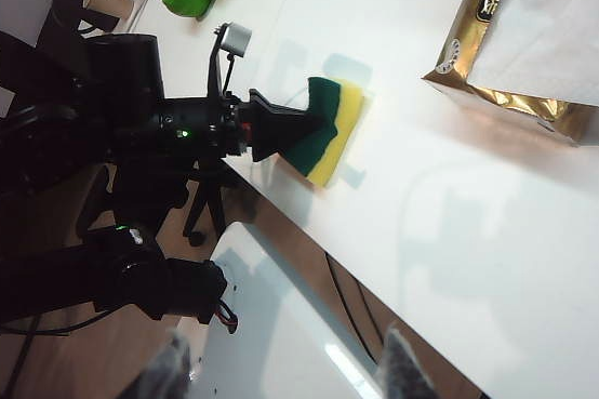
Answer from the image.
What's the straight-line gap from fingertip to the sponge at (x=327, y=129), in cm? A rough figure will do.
40 cm.

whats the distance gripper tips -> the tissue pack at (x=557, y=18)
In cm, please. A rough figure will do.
25 cm.

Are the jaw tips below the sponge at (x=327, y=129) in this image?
Yes.

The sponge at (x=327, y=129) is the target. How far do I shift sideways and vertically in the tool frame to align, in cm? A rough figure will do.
1 cm to the left, then 16 cm down.

